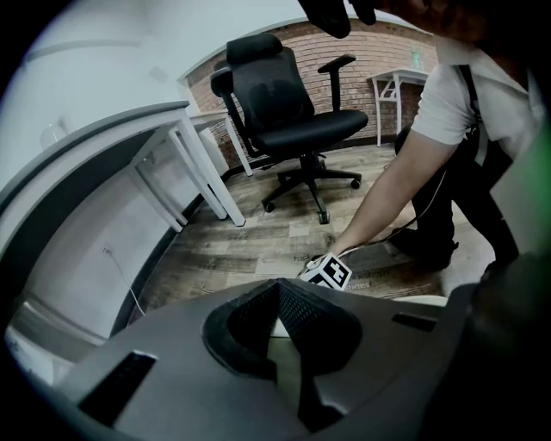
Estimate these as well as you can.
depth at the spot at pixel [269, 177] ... 128.6 centimeters
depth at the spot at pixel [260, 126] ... 70.5 centimeters
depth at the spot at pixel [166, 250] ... 91.8 centimeters
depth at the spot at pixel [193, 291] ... 55.9 centimeters
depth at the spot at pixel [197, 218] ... 113.6 centimeters
